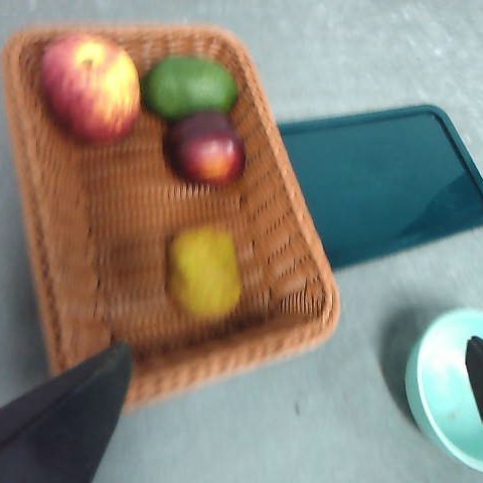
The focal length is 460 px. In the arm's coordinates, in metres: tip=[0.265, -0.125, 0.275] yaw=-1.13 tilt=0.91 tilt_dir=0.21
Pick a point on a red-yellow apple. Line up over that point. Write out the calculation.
Red-yellow apple: at (90, 75)
Where the gripper would land: (203, 447)
Offset right in the picture ≈ -0.117 m
Offset up in the picture ≈ 0.240 m
Picture right, in the arm's axes = (cos(yaw), sin(yaw)) = (cos(-1.13), sin(-1.13)) = (0.427, -0.904)
Picture up, in the arm's axes = (-sin(yaw), cos(yaw)) = (0.904, 0.427)
Move = offset right × picture right + offset up × picture up = -0.117 × (0.427, -0.904) + 0.240 × (0.904, 0.427) = (0.167, 0.208) m
New position = tip + move = (0.265, -0.125) + (0.167, 0.208) = (0.432, 0.083) m
Distance to move = √(0.167² + 0.208²) = 0.267 m
Already lined up (within 0.02 m)? 0.267 ≥ 0.02, so no
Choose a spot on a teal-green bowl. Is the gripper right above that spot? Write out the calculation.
Teal-green bowl: at (437, 381)
Where the gripper would land: (203, 447)
Offset right in the picture ≈ 0.205 m
Offset up in the picture ≈ 0.060 m
Picture right, in the arm's axes = (cos(yaw), sin(yaw)) = (cos(-1.13), sin(-1.13)) = (0.427, -0.904)
Picture up, in the arm's axes = (-sin(yaw), cos(yaw)) = (0.904, 0.427)
Move = offset right × picture right + offset up × picture up = 0.205 × (0.427, -0.904) + 0.060 × (0.904, 0.427) = (0.142, -0.160) m
New position = tip + move = (0.265, -0.125) + (0.142, -0.160) = (0.407, -0.285) m
Distance to move = √(0.142² + (-0.160)²) = 0.214 m
Lined up (within 0.02 m)? 0.214 ≥ 0.02, so no
